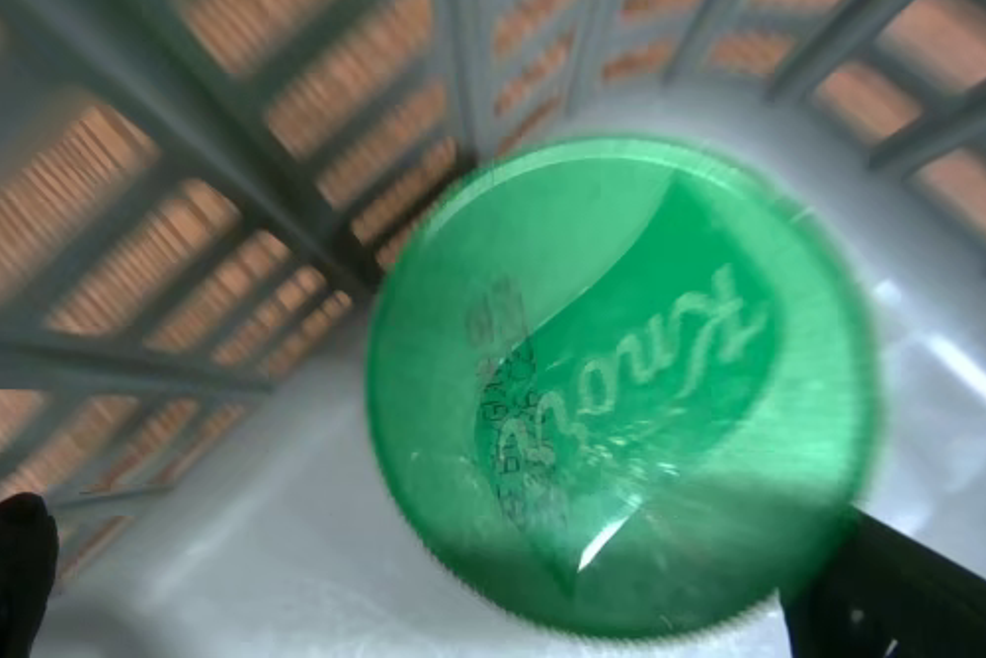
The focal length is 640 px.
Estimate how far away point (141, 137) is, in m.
0.066
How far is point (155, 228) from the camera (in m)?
0.079
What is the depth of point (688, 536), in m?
0.080
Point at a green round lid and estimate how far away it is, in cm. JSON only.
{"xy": [625, 411], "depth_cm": 8.3}
